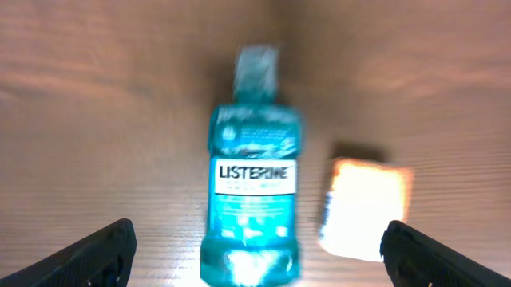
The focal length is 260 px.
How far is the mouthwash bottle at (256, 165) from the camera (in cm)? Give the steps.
True size ≈ 5.8 cm
Endpoints: (210, 165), (296, 166)
Size in the image = √((296 − 210)² + (166 − 165)²) = 86 px
Distance = focal length × true size ÷ size in the image = 260 × 5.8 ÷ 86 = 17.5 cm
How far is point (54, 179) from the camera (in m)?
0.207
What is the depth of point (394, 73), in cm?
22.8
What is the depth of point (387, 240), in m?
0.093
